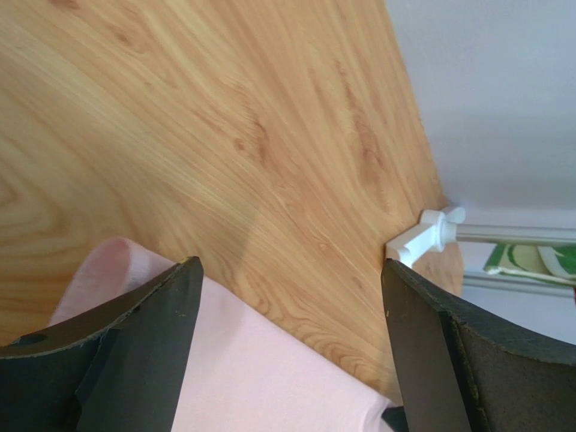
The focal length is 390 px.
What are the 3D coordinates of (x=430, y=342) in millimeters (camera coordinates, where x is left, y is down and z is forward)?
(-36, 32, 97)

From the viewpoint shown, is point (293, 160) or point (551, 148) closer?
point (293, 160)

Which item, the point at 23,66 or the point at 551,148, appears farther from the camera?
the point at 551,148

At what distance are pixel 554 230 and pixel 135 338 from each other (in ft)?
1.718

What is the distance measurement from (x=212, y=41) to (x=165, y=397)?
153 mm

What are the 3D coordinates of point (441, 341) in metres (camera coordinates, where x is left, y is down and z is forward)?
(-0.036, 0.029, 0.090)

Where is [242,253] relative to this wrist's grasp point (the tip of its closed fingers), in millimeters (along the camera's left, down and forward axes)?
(25, 0, 61)

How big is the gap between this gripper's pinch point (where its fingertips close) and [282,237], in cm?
9.3

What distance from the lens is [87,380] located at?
0.068 m

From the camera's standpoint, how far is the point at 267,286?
0.754 ft

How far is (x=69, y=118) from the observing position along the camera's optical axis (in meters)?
0.129

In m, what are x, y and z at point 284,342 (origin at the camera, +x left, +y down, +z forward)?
(0.002, 0.079, 0.243)

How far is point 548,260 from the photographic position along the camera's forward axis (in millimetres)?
493

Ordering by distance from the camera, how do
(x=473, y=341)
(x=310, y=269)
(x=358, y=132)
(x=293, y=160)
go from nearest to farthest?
1. (x=473, y=341)
2. (x=293, y=160)
3. (x=310, y=269)
4. (x=358, y=132)

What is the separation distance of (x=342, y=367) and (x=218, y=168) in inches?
8.73

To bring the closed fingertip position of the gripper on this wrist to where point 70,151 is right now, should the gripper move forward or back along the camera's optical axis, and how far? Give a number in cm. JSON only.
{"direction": "back", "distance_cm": 1.9}

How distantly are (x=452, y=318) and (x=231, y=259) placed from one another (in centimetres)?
13.1

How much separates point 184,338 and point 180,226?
0.059 metres

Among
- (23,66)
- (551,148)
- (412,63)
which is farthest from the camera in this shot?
(551,148)

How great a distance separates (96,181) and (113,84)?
36 mm

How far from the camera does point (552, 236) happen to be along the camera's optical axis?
0.466 metres

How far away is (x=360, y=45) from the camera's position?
33.5cm

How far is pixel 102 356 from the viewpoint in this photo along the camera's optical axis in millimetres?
73

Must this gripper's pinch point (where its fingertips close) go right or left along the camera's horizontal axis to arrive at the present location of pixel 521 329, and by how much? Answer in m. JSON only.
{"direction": "right", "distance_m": 0.051}

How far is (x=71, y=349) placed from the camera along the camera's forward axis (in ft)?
0.212

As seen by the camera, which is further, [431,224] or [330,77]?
[431,224]

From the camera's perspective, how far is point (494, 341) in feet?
0.240
